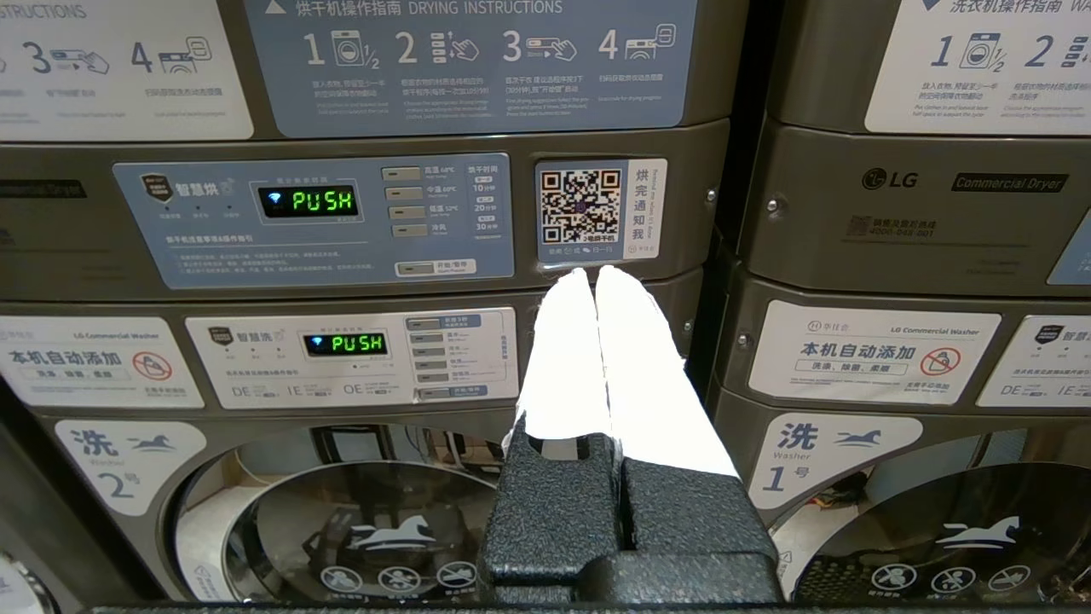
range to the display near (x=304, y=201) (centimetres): 41.6
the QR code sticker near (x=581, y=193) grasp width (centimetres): 6.3
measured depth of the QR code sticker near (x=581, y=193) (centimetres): 43.0
